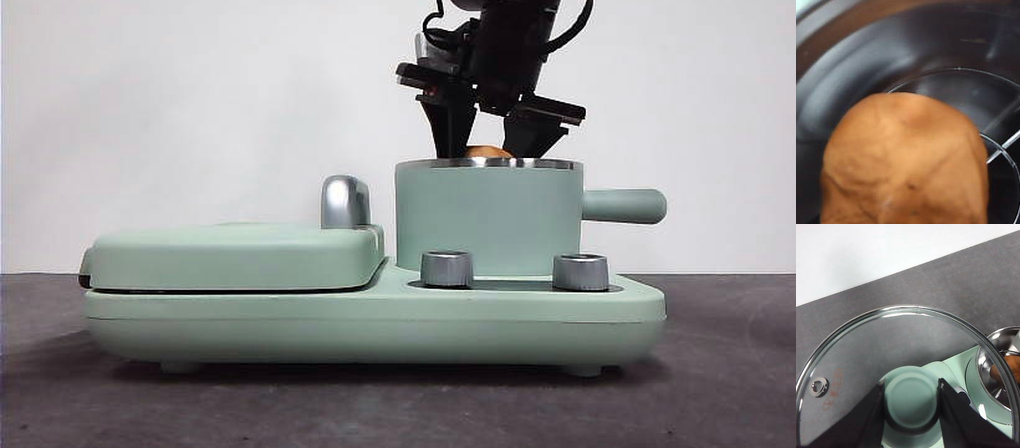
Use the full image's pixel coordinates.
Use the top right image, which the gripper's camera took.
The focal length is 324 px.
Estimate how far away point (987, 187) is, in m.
0.091
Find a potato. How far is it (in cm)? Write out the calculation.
Pixel: (903, 202)
Endpoints: (822, 199), (987, 199)
Apparent span = 987 − 822 = 165 px
Actual span ≈ 4.4 cm
Depth = focal length × actual span ÷ apparent span = 324 × 4.4 ÷ 165 = 8.6 cm
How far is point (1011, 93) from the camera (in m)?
0.165
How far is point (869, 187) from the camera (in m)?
0.080
